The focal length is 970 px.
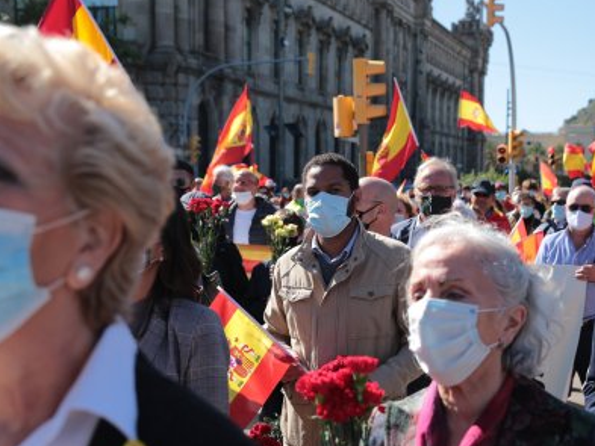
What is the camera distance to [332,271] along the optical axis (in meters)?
4.67

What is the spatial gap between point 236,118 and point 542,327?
1433cm

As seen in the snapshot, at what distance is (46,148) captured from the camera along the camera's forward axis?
1.68 m

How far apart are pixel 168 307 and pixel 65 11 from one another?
341 centimetres

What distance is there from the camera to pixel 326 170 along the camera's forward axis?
5.46 metres

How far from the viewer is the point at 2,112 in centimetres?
168

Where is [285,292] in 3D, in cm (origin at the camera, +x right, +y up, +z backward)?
(-6, -34, -469)

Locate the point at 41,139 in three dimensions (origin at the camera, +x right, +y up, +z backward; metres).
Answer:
(-0.43, 0.14, -1.68)

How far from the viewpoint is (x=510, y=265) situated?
2859 mm

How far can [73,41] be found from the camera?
1870 millimetres

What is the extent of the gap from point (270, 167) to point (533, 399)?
5164 cm

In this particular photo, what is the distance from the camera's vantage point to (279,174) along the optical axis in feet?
180

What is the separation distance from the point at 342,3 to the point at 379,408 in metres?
66.5

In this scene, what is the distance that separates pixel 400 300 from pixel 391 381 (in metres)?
0.43

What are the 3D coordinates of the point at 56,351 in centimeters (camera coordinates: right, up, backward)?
(-44, -23, -178)

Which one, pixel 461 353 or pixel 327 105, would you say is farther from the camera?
pixel 327 105

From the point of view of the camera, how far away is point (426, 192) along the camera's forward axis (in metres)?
7.78

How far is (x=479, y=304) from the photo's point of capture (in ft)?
9.13

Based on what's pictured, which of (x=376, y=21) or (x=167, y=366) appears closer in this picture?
(x=167, y=366)

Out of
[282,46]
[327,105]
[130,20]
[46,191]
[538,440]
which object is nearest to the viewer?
[46,191]

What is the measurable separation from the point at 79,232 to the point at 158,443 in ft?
1.30

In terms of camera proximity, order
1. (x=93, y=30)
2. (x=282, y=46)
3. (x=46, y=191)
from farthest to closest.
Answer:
1. (x=282, y=46)
2. (x=93, y=30)
3. (x=46, y=191)
